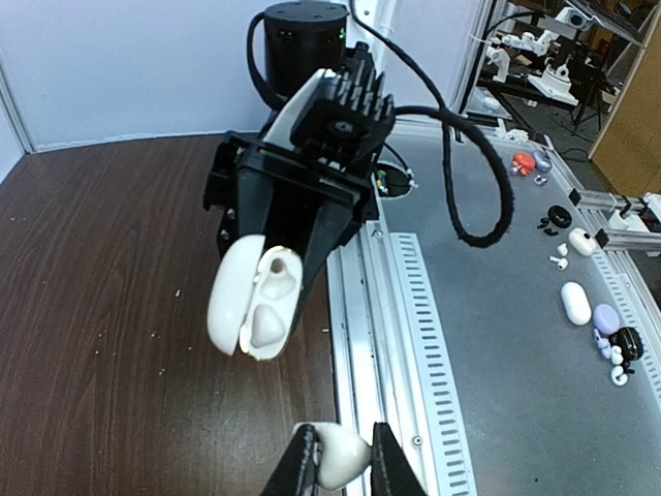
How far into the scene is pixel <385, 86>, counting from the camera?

0.629 m.

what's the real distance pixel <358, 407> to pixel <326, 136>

0.270 m.

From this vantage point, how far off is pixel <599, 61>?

2.587 m.

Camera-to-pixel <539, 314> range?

0.414 m.

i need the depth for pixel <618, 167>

2.103 m.

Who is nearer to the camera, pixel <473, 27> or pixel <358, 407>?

Pixel <358, 407>.

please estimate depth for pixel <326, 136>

0.149 m.

